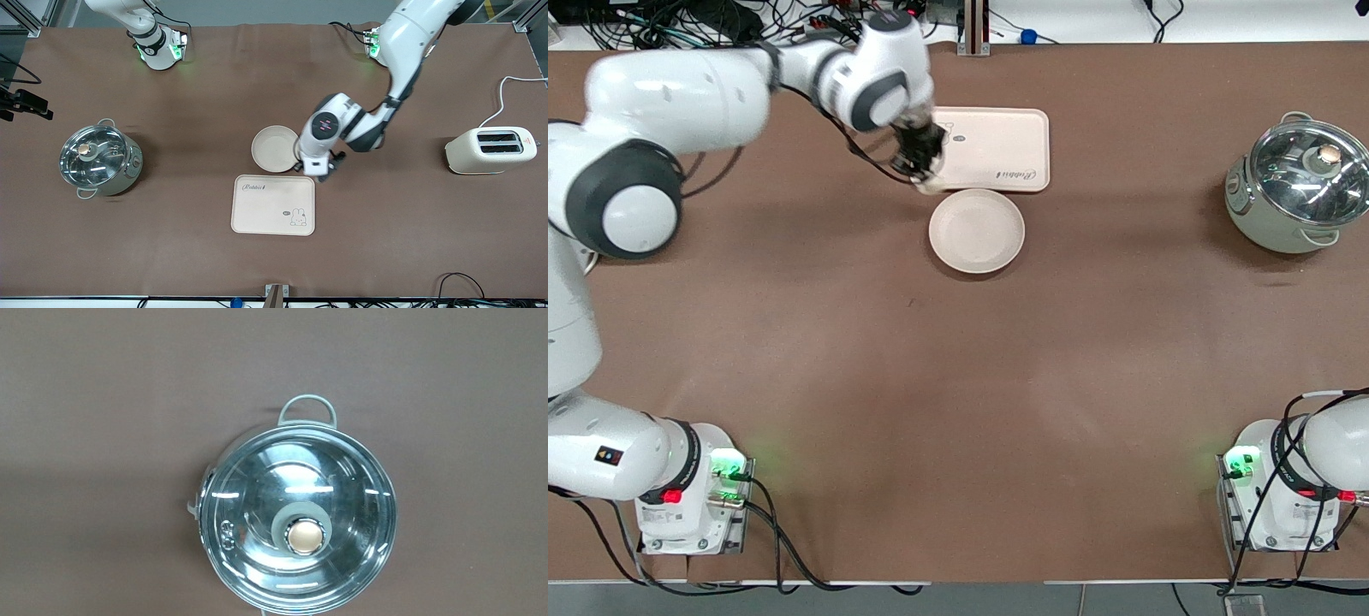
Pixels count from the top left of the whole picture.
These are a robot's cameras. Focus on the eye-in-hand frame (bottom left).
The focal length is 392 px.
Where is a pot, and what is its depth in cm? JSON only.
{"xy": [295, 523], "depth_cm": 43.9}
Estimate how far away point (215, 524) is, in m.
0.502
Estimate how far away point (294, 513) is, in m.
0.445
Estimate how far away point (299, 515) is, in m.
0.441
